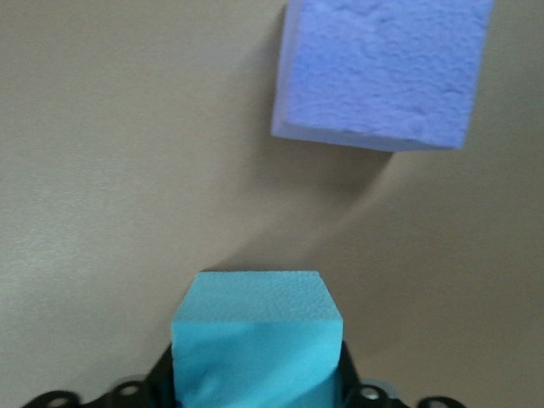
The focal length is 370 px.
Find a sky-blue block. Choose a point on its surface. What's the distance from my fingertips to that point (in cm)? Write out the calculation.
Where the fingertips would meet: at (259, 368), depth ~ 16.4 cm
Sky-blue block: at (256, 334), depth ~ 12.3 cm
Forward = object depth - fingertip depth = 12.3 - 16.4 = -4.1 cm
Right of the fingertips ~ 0.2 cm
Down from the fingertips ~ -2.7 cm
Distance = sqrt(forward**2 + right**2 + down**2) = sqrt((-4.1)**2 + 0.2**2 + (-2.7)**2) = 4.9 cm
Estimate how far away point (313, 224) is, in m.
0.17
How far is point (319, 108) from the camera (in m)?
0.11
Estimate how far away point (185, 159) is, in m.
0.16
